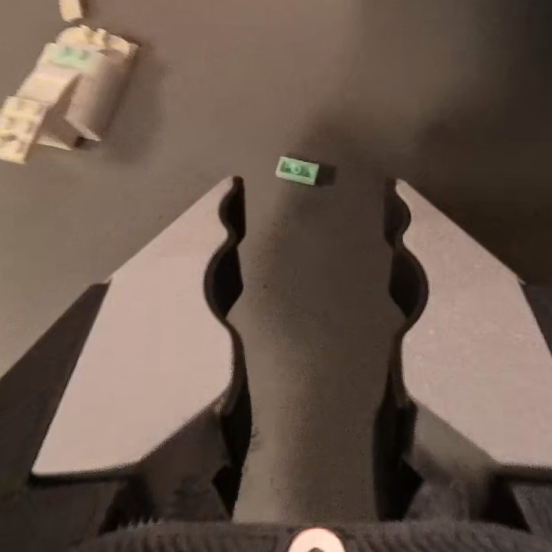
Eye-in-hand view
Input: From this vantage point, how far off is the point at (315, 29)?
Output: 20.9 cm
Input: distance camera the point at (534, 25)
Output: 19.5 cm
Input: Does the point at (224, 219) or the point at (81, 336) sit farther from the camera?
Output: the point at (224, 219)
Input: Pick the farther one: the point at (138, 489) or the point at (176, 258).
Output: the point at (176, 258)
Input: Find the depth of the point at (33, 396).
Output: 7.7 cm
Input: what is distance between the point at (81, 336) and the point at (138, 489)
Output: 3.0 cm
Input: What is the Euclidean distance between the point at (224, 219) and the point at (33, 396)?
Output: 5.4 cm
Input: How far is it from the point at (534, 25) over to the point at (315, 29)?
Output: 9.8 cm
